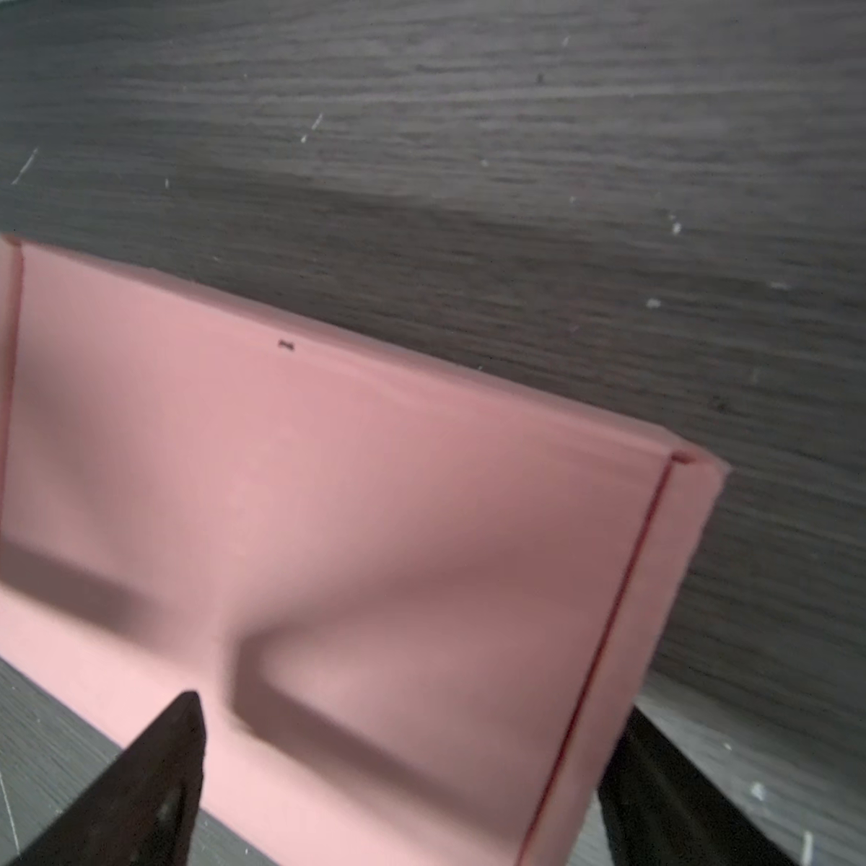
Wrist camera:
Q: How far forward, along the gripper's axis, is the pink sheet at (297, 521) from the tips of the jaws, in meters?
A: 0.014m.
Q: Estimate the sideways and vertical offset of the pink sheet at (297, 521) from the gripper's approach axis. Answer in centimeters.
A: Left: 1.8cm / up: 3.3cm.
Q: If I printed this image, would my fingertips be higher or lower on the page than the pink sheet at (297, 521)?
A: Lower.
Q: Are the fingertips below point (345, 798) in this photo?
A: No.
